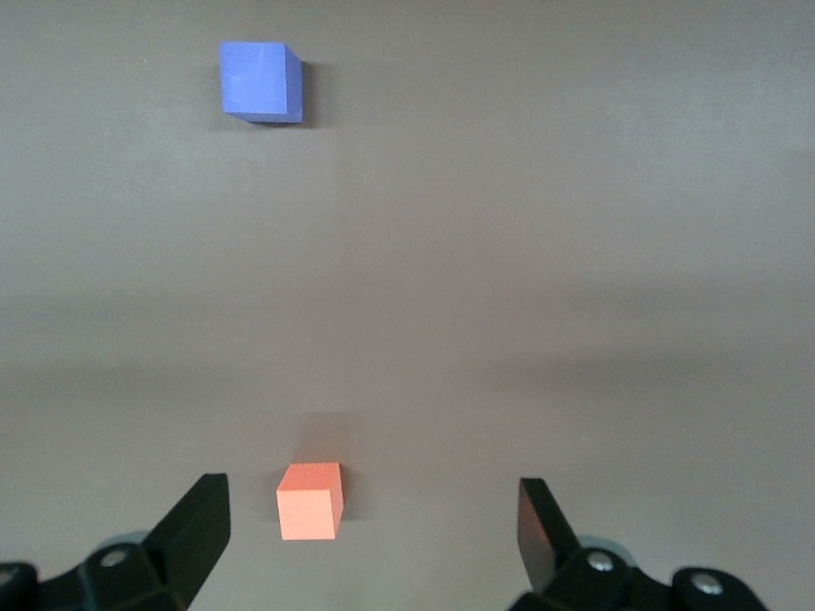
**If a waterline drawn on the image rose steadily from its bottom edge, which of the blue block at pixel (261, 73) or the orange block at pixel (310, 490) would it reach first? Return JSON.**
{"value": "the orange block"}

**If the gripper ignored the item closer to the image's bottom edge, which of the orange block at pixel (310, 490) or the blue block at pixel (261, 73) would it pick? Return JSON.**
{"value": "the blue block"}

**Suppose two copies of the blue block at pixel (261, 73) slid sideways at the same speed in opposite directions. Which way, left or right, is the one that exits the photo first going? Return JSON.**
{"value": "left"}

